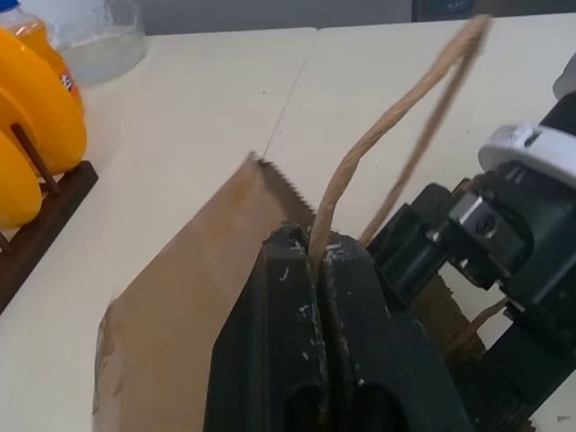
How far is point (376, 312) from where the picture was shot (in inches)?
2.62

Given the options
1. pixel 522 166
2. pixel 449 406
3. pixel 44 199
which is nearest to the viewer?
pixel 449 406

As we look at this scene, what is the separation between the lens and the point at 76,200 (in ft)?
1.435

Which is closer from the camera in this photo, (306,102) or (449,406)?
(449,406)

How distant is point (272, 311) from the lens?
2.57 inches

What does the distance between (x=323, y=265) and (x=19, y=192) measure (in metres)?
0.350

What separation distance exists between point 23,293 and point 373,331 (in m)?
0.378

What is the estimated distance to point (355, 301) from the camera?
0.222ft

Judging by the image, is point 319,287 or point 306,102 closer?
point 319,287

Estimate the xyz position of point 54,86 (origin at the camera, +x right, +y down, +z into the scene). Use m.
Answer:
(-0.189, -0.105, 0.362)

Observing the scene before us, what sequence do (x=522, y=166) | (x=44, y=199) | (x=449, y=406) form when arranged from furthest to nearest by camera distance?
(x=44, y=199) > (x=522, y=166) > (x=449, y=406)

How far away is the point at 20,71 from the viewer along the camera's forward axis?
1.137 feet

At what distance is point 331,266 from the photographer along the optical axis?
75mm

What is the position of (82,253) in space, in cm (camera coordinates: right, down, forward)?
(-17.5, 3.3, 38.7)

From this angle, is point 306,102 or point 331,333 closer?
point 331,333

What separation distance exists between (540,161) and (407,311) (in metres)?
0.091

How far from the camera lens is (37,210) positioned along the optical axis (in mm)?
383

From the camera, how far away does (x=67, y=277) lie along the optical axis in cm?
37.0

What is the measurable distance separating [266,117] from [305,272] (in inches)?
17.29

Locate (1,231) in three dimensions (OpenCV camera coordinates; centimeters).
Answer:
(-25.8, 1.4, 40.4)

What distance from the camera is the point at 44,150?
1.349 ft

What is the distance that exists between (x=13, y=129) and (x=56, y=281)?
0.140 meters

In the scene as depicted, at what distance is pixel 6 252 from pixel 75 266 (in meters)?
0.061
